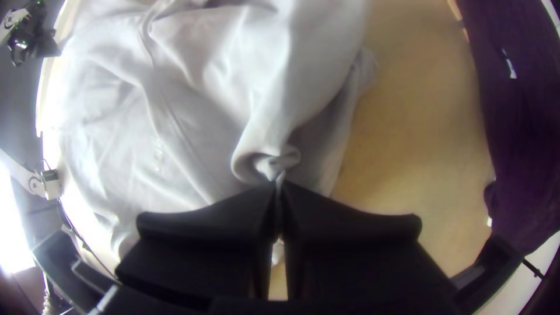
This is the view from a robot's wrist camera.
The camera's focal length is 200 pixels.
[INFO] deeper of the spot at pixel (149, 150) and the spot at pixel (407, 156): The spot at pixel (149, 150)
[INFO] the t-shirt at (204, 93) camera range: 149 mm
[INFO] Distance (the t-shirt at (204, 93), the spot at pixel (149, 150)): 86 mm
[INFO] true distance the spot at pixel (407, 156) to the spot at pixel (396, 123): 29 mm
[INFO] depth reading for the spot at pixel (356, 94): 144 mm
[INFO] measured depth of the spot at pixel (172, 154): 156 mm
